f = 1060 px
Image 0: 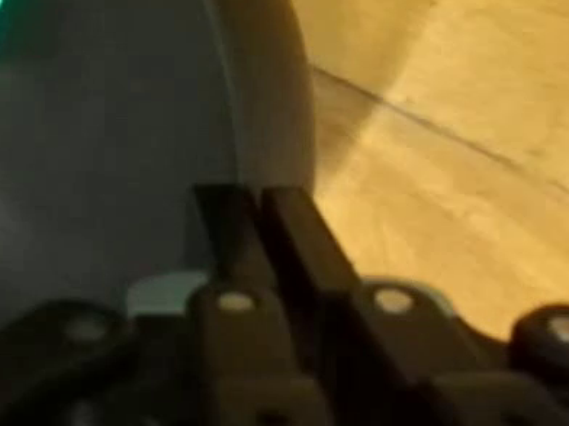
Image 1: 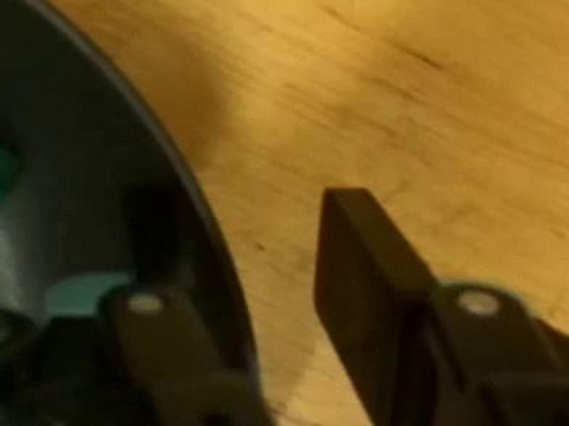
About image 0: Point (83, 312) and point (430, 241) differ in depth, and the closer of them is point (83, 312).
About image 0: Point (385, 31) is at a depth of 290 millimetres.
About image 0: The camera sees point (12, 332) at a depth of 118 millimetres.
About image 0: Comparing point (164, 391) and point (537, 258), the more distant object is point (537, 258).
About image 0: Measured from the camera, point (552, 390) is 125 millimetres away.
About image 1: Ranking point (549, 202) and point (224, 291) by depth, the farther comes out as point (549, 202).
